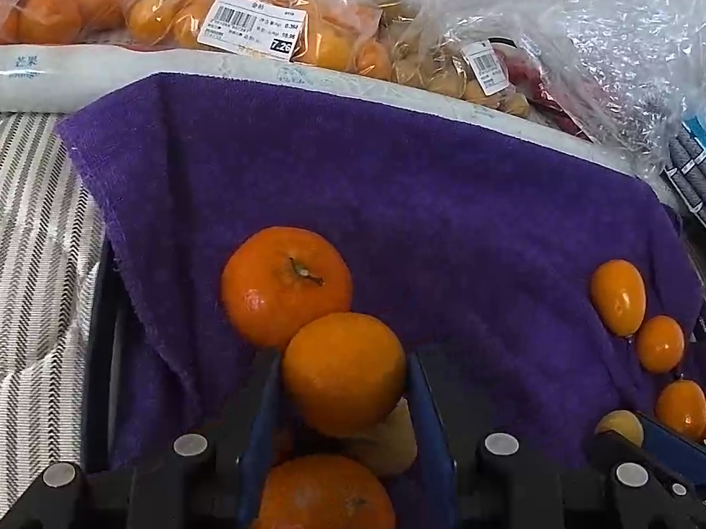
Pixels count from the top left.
the mandarin width estimate (m)	0.031
